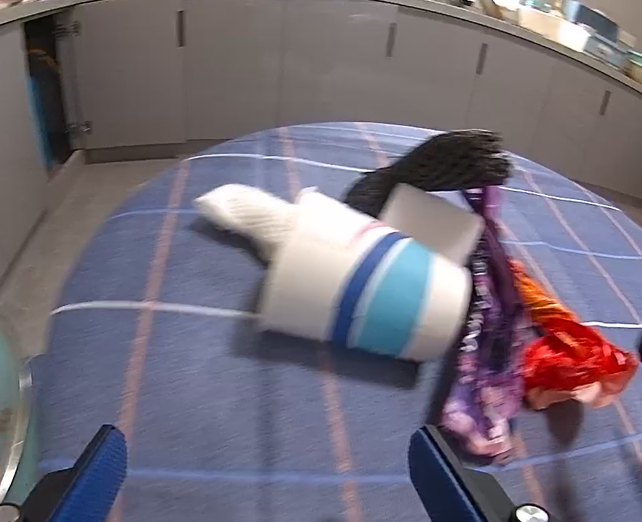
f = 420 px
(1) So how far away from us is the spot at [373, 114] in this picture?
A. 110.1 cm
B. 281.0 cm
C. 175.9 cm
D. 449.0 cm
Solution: C.
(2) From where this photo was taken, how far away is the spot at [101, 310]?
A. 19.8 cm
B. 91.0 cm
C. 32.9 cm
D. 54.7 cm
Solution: A.
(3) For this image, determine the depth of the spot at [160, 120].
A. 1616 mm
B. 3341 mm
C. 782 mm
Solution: A.
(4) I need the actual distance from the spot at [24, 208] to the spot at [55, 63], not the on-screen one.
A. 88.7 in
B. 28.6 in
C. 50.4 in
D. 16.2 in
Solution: B.
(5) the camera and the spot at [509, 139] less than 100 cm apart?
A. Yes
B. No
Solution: B.
